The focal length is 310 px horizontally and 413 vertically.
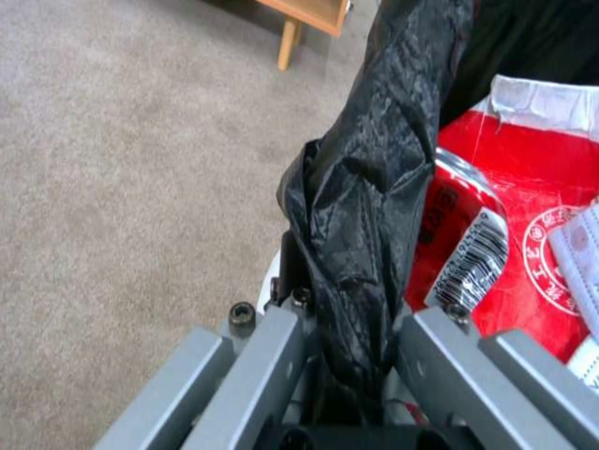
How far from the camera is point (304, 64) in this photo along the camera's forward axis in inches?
42.19

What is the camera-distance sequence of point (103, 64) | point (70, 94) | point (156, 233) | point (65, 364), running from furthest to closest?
point (103, 64), point (70, 94), point (156, 233), point (65, 364)

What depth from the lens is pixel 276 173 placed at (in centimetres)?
75.6

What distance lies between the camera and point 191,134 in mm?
753

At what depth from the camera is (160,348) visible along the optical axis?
1.617 ft

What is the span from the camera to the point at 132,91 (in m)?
0.769

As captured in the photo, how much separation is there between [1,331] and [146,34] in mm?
709

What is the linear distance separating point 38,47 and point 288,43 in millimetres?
660

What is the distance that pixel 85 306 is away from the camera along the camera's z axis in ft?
1.623

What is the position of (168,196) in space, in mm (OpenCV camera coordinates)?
(-278, -44, 645)

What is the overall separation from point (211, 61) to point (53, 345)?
703 mm

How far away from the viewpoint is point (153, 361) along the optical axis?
48.0 cm

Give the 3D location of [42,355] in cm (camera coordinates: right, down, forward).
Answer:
(-38.0, 14.6, 44.6)

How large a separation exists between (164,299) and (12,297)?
0.223 meters

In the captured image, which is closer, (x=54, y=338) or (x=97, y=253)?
(x=54, y=338)

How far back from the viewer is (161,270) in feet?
1.833

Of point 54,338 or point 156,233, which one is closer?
point 54,338

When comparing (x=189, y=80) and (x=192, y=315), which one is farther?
(x=189, y=80)

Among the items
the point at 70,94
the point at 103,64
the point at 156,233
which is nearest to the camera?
the point at 156,233

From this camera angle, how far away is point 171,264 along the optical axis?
0.569 meters

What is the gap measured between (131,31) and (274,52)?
0.444 m

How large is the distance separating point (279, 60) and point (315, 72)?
0.136 metres

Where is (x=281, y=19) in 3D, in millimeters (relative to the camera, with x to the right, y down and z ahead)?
(-72, -600, 1189)
